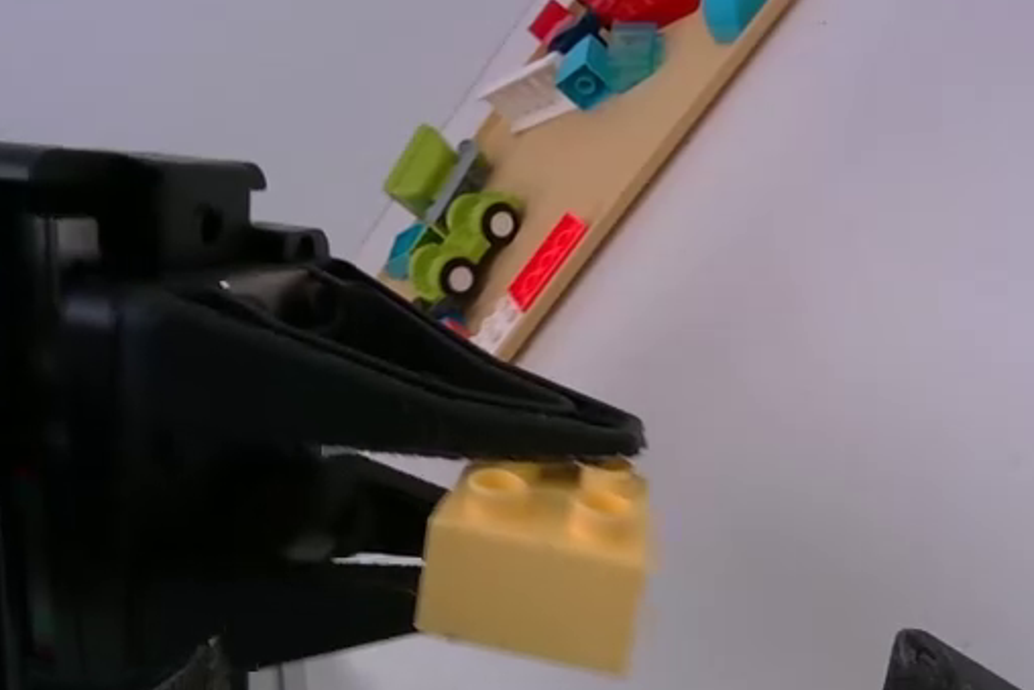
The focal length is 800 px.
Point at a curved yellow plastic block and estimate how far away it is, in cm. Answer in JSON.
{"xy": [536, 550], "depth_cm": 11.6}
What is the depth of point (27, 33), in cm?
66.2
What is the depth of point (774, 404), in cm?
32.9
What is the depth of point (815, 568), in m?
0.282
